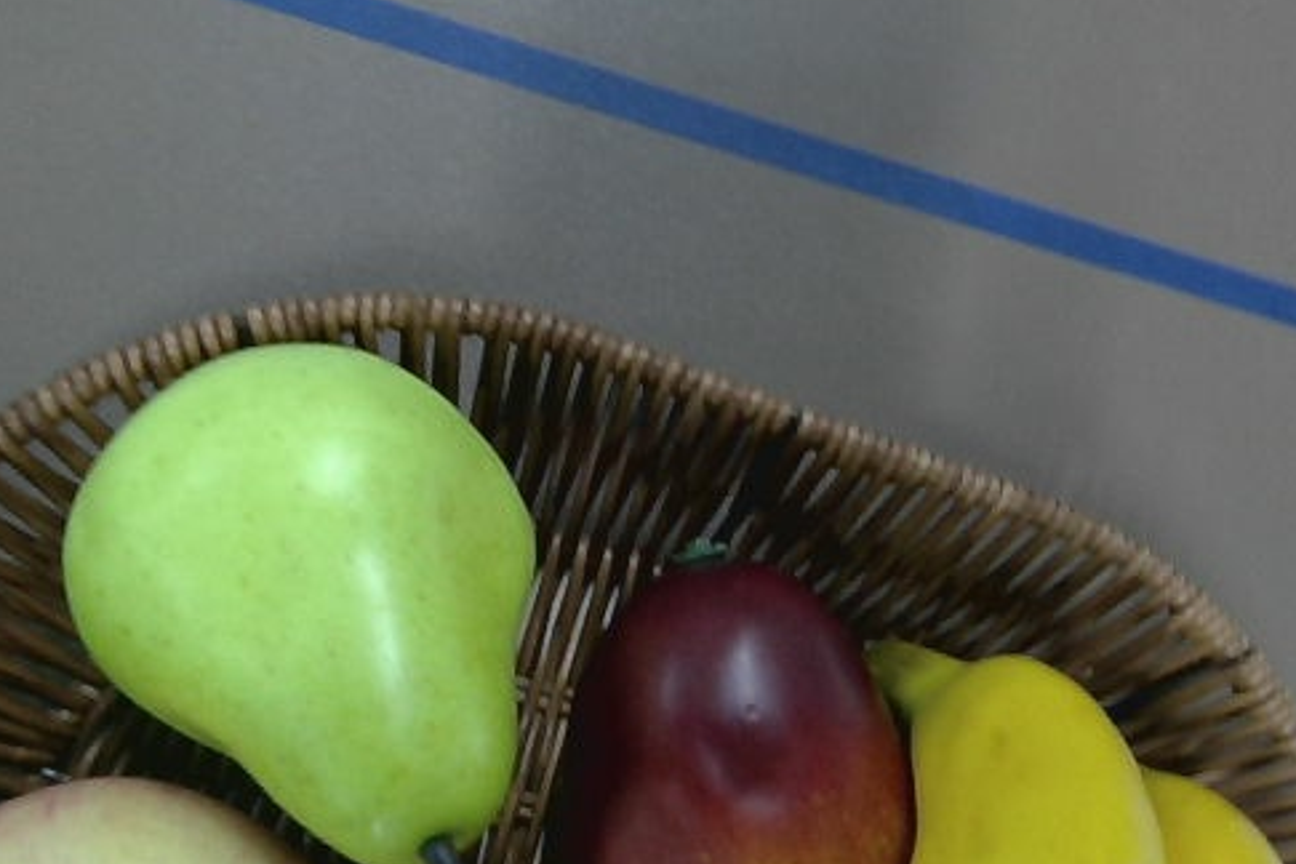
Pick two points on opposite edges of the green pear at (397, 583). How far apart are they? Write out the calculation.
Real size ≈ 6.6 cm
Edges: (252, 778), (495, 453)
Size in pixels = sqrt((495 - 252)^2 + (778 - 453)^2) = 406 px
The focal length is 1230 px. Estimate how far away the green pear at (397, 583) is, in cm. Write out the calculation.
Depth = focal length * real size / size in pixels = 1230 * 6.6 / 406 = 20.0 cm
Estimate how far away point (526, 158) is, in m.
0.274
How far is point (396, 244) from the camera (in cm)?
26.7
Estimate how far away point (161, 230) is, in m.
0.257
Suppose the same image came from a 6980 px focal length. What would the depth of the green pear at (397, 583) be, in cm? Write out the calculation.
Depth = focal length * real size / size in pixels = 6980 * 6.6 / 406 = 113.5 cm
